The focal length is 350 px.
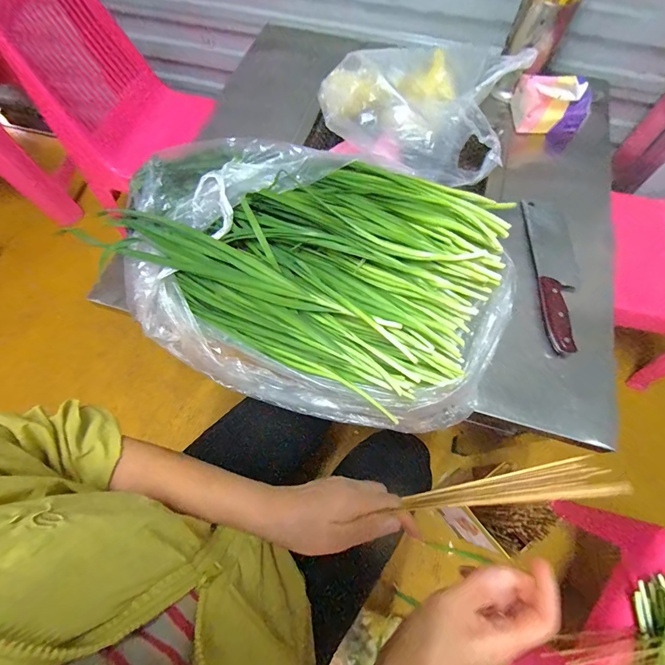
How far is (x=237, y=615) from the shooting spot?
0.773 ft

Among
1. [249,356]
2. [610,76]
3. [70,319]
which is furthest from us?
[70,319]

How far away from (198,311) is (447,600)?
15.89 inches

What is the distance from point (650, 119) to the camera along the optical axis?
769 mm

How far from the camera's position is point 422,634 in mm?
261

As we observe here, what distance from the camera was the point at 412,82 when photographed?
2.142ft

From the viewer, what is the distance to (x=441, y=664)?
0.831 ft

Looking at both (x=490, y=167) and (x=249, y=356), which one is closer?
(x=249, y=356)

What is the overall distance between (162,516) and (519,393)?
47.5cm

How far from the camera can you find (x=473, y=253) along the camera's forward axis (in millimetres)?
408

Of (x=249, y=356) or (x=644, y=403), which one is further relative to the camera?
(x=644, y=403)

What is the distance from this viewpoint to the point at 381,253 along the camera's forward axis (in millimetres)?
443

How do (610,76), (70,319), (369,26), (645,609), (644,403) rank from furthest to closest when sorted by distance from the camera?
(70,319), (644,403), (369,26), (610,76), (645,609)

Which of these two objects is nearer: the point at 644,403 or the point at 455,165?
the point at 455,165

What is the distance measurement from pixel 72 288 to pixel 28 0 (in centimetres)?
78.9

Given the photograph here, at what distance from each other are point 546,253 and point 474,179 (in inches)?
6.92

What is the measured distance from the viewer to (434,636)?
25.8cm

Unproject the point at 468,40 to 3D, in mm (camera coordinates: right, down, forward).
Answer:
(350, -752, 899)

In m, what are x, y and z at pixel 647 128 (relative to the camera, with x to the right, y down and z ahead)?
(0.707, -0.458, 0.783)

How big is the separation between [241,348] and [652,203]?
104.4cm

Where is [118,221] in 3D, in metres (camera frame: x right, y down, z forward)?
(-0.306, -0.159, 0.500)

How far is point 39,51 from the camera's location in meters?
0.887

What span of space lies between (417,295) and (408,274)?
28 millimetres
